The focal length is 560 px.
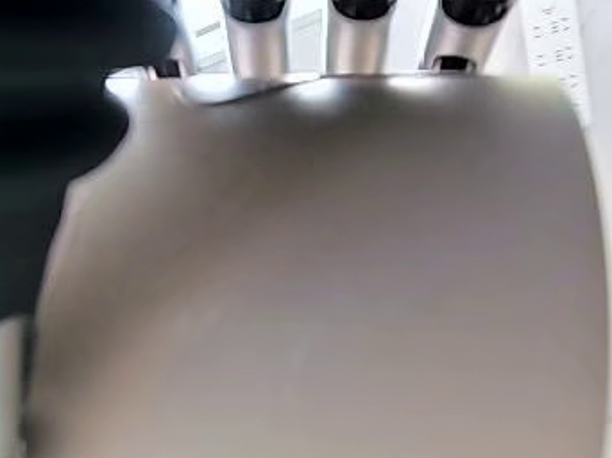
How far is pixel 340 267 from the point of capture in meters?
0.087

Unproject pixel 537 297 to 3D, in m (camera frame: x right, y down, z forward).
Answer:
(0.034, 0.010, 0.085)

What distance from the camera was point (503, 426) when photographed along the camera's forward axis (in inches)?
3.21

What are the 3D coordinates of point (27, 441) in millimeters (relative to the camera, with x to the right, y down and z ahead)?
(-42, 32, 85)

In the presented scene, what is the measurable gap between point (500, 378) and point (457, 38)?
7.5 centimetres

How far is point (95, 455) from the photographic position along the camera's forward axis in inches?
3.27

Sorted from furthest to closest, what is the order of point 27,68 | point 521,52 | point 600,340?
point 521,52 > point 600,340 > point 27,68

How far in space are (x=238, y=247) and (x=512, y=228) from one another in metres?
0.043

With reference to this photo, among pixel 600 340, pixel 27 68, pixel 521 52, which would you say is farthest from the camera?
pixel 521 52

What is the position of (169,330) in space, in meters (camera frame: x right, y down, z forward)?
(-0.021, 0.015, 0.085)

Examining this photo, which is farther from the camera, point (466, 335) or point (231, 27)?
point (231, 27)

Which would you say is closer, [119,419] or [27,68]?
[27,68]

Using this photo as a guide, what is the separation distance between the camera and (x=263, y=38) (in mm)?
130

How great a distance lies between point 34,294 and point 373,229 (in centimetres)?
4.9

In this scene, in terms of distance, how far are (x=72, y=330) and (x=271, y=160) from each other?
4.2 centimetres

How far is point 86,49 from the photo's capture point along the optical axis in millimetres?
56

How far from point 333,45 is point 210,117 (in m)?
0.054

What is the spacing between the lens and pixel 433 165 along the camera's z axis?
9.3 centimetres

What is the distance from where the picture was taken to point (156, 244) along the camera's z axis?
9.0cm

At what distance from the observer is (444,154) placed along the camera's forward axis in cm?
9.4

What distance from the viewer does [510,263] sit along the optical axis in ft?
0.284

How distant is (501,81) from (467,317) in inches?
1.73

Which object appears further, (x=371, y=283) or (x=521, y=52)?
(x=521, y=52)
